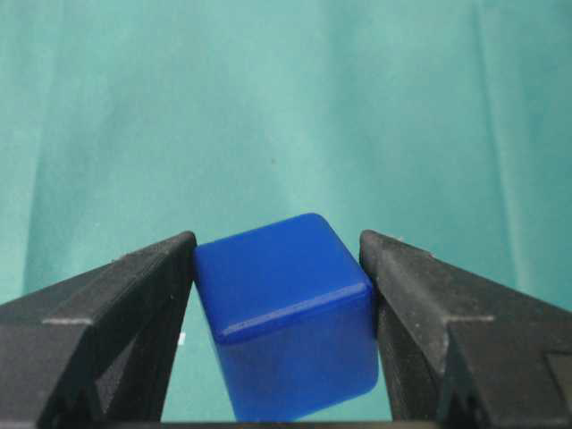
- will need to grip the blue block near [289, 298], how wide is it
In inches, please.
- approx. 1.3 inches
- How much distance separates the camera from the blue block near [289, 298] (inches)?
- approx. 4.5 inches
